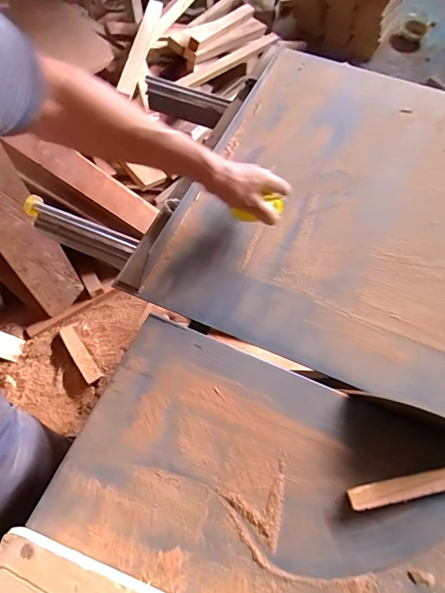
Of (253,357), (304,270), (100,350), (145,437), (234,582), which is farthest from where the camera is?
(100,350)

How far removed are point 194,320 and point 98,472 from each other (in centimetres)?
23.6

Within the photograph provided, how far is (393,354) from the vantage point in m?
0.56

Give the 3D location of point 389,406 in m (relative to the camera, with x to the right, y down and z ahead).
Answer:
(0.218, 0.143, 0.500)

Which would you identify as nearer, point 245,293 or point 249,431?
point 249,431

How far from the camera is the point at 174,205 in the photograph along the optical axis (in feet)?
2.12

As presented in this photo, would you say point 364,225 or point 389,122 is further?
point 389,122

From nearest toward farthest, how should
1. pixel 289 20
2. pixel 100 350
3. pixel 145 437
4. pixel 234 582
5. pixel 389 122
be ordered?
pixel 234 582 → pixel 145 437 → pixel 389 122 → pixel 100 350 → pixel 289 20

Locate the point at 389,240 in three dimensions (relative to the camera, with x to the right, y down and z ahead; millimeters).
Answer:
(277, -93, 639)

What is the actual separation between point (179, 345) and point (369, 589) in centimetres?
36.6

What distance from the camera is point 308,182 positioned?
0.70 meters

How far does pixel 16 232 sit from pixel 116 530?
3.044 ft

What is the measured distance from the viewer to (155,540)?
0.45 metres

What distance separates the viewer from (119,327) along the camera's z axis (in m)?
1.33

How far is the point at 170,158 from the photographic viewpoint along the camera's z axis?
0.48 meters

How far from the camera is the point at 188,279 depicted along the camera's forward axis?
1.985ft

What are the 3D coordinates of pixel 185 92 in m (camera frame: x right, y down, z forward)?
(-0.086, -0.474, 0.889)

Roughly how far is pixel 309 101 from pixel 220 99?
0.639 ft

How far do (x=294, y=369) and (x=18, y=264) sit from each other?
0.96 m

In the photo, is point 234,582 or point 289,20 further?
point 289,20

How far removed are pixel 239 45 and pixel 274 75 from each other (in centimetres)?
101.1

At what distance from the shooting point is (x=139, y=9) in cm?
154.1

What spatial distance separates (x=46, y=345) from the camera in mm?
1284
